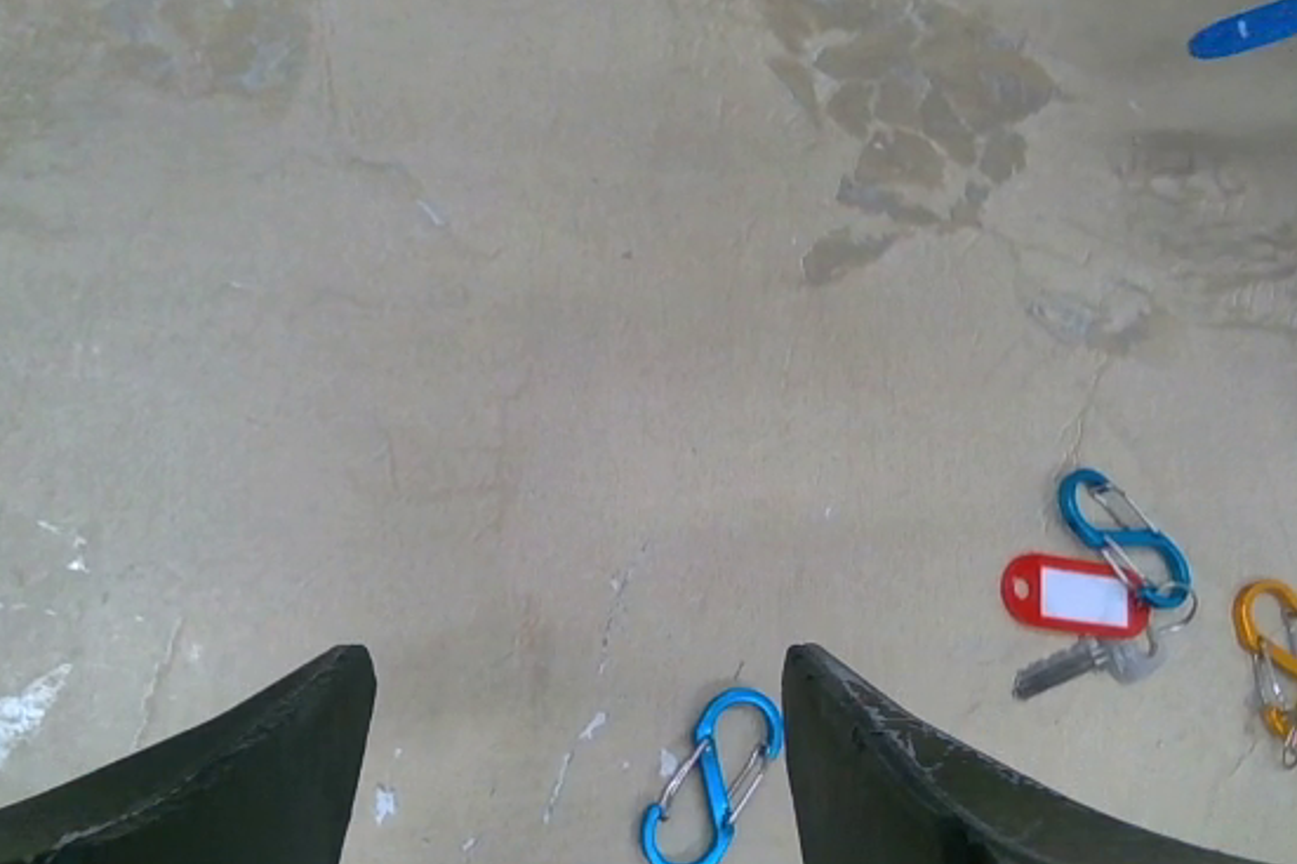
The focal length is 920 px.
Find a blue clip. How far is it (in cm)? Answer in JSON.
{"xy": [704, 752], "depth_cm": 23.6}
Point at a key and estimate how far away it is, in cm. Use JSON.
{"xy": [1135, 658], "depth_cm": 27.3}
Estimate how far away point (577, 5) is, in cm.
26.0
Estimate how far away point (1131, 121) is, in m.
0.300
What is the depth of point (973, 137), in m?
0.285
